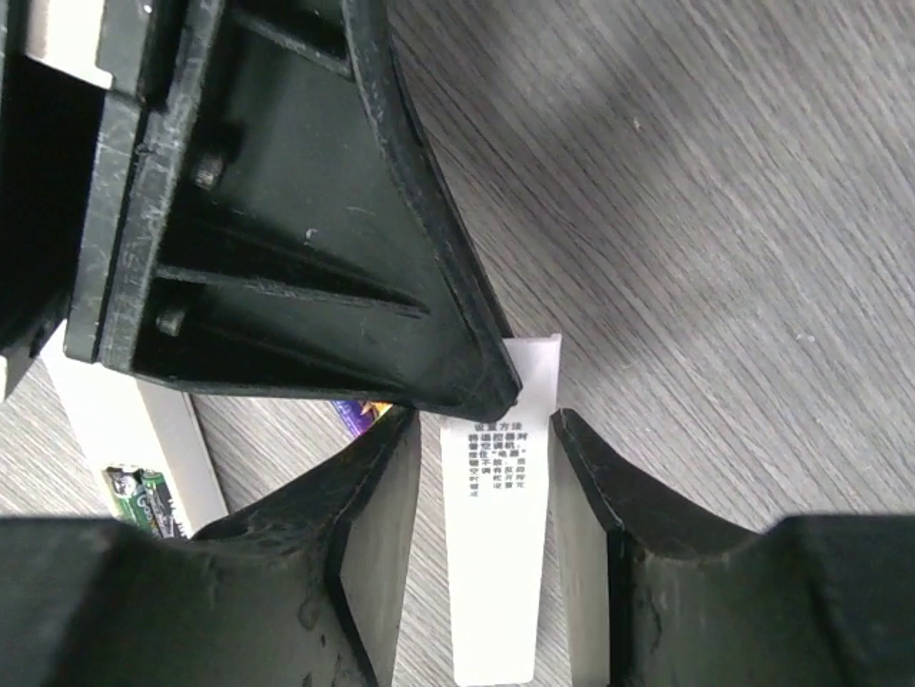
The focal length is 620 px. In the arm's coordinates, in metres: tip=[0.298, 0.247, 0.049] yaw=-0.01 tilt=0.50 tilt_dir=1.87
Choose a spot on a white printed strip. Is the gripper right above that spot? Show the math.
White printed strip: at (493, 451)
Going straight down, the gripper lands at: (505, 353)
Error right in the picture ~ 0.002 m
Error up in the picture ~ -0.011 m
Picture right, in the arm's axes = (cos(yaw), sin(yaw)) = (cos(-0.01), sin(-0.01)) = (1.000, -0.010)
Picture up, in the arm's axes = (-sin(yaw), cos(yaw)) = (0.010, 1.000)
Move = error right * picture right + error up * picture up = 0.002 * (1.000, -0.010) + (-0.011) * (0.010, 1.000) = (0.002, -0.011) m
New position = tip + move = (0.298, 0.247) + (0.002, -0.011) = (0.300, 0.236) m
Distance to move = sqrt(0.002**2 + (-0.011)**2) = 0.011 m
Lined up (within 0.02 m)? 0.011 < 0.02, so yes
